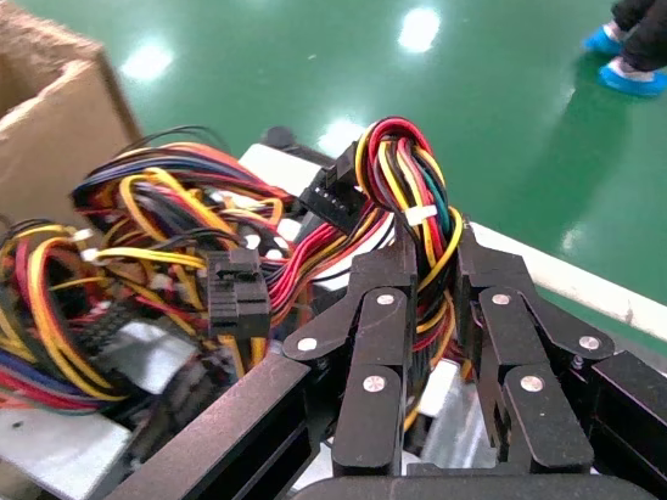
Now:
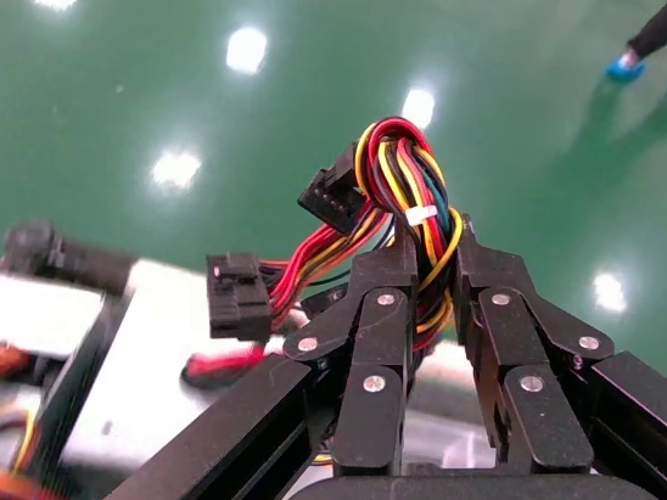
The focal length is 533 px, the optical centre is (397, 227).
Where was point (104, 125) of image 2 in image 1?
[294, 88]
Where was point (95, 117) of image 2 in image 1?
[288, 80]
